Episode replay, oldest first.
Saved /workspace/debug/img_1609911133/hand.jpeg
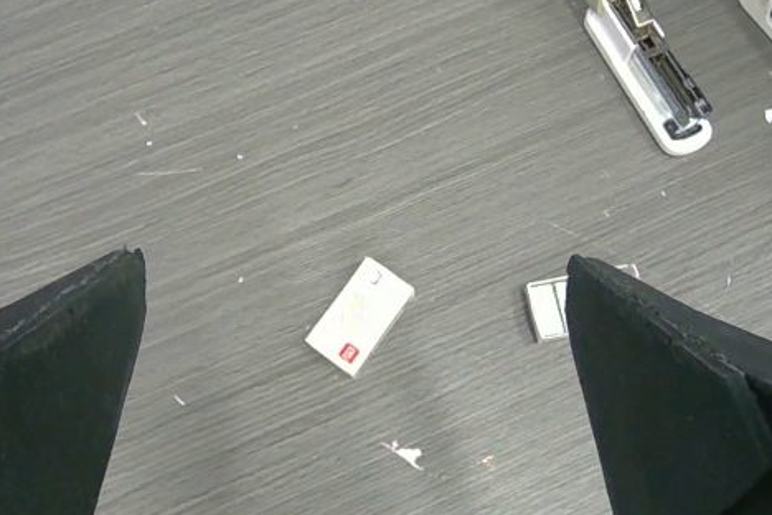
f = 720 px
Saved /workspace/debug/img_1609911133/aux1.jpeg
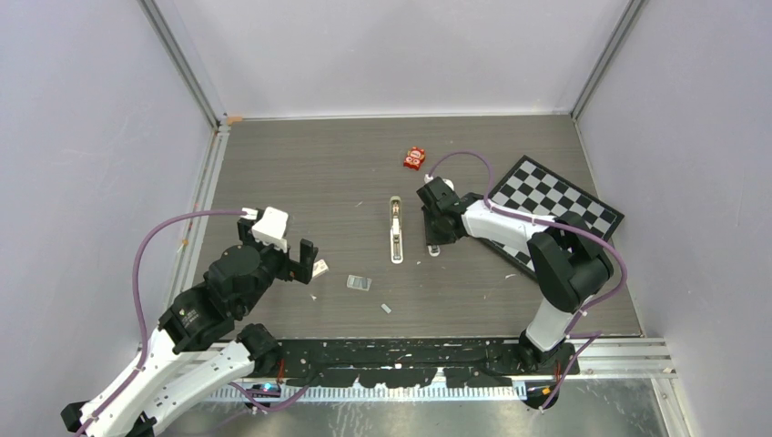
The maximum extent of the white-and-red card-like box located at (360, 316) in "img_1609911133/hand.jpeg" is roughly 0.05m.
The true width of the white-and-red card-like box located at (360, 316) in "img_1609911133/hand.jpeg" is 0.03m.
